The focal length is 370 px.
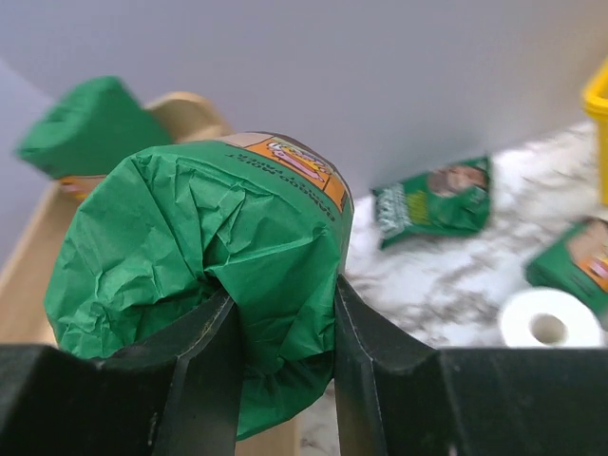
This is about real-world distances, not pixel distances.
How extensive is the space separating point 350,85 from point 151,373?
649mm

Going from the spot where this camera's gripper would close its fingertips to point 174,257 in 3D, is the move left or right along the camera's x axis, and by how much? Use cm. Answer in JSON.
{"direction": "left", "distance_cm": 3.5}

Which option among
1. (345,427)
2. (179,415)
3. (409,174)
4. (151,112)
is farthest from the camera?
(409,174)

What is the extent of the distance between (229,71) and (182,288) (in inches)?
22.47

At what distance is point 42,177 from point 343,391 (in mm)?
621

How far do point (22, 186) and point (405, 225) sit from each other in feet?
1.99

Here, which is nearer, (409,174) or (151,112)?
(151,112)

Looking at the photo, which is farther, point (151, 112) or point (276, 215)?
point (151, 112)

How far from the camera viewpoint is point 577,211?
62.5cm

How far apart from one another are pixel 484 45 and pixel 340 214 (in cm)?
59.7

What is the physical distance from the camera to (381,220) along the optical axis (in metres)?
0.72

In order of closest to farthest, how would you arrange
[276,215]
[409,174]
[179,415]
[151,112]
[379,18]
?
[179,415] < [276,215] < [151,112] < [379,18] < [409,174]

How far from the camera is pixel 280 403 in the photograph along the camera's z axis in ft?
0.43

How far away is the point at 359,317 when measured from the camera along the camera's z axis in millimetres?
94

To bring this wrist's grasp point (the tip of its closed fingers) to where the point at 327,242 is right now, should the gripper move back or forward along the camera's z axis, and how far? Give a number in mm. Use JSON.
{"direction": "back", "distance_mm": 30}

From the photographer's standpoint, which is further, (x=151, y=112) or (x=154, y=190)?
(x=151, y=112)

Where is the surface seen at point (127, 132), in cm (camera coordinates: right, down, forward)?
(-17.7, -9.9, 36.7)

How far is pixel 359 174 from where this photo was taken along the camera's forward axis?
2.637 ft

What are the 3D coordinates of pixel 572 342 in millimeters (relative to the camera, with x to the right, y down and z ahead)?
(314, 130, 435)

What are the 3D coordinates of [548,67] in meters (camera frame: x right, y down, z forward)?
(0.409, -0.278, 0.621)

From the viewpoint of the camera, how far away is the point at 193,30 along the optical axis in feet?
1.81

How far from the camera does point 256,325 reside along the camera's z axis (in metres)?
0.12

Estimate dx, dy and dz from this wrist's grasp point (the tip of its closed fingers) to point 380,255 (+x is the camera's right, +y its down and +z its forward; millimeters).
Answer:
(156, 27, 605)

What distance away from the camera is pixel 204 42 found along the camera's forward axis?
22.23 inches

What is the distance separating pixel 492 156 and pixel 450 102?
172 mm

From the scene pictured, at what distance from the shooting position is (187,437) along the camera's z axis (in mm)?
70

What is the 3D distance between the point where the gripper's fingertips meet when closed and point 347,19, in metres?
0.53
